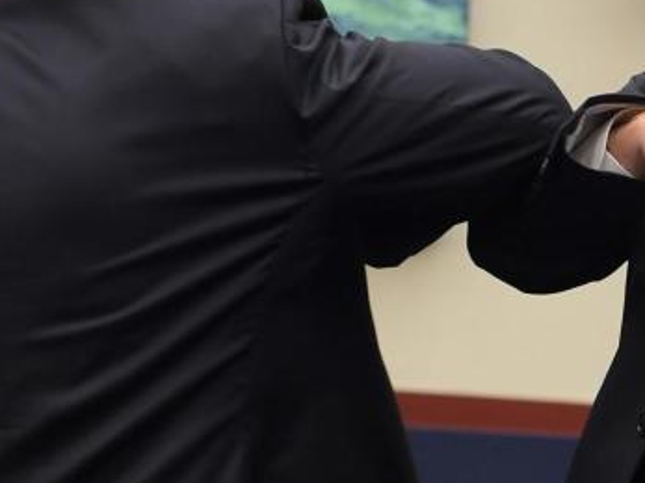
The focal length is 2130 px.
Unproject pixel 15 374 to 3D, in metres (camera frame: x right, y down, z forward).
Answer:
(-0.24, 0.10, 1.70)

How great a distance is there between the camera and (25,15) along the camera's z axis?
1.81 m

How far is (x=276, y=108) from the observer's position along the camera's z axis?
1.72m

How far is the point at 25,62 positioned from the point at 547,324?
2901 millimetres

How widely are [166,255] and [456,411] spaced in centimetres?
278

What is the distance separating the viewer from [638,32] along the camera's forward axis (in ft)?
15.5

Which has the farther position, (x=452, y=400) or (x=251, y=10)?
(x=452, y=400)

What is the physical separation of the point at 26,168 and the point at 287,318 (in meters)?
0.24

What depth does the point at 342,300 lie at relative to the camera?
1.81 metres

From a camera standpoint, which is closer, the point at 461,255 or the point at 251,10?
the point at 251,10

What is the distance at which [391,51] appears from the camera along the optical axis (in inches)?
69.1

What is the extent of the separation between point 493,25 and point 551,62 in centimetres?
15

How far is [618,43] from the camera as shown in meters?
4.71

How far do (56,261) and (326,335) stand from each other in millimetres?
235

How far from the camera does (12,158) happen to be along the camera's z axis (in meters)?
1.73

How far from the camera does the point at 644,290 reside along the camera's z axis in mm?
1976

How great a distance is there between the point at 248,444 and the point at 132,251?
0.59 ft

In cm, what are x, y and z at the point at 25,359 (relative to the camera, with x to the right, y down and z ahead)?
(-23, 9, 170)

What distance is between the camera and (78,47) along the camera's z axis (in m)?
1.77

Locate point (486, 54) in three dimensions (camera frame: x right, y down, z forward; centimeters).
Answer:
(14, -16, 182)

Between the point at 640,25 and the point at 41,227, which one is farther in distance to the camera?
the point at 640,25
